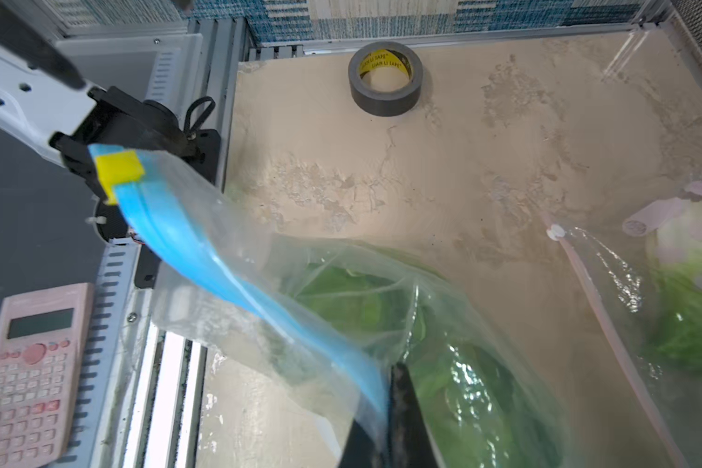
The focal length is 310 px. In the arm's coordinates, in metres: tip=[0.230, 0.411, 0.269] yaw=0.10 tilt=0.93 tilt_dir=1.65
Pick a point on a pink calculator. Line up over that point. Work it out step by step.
Pink calculator: at (41, 323)
Where the gripper would land: (381, 384)
Gap right in the picture ≈ -0.354 m
Gap up in the picture ≈ 0.048 m
Picture right, in the arm's axes = (cos(yaw), sin(yaw)) = (cos(0.10), sin(0.10)) = (0.995, 0.100)
Picture up, in the arm's axes = (-sin(yaw), cos(yaw)) = (-0.100, 0.995)
Move = gap right × picture right + gap up × picture up = -0.354 × (0.995, 0.100) + 0.048 × (-0.100, 0.995) = (-0.357, 0.012) m
Target = tip + move = (0.230, 0.411) + (-0.357, 0.012) = (-0.127, 0.423) m
Distance to move = √((-0.357)² + 0.012²) = 0.357 m
Lined up already (within 0.02 m)? 0.357 ≥ 0.02, so no
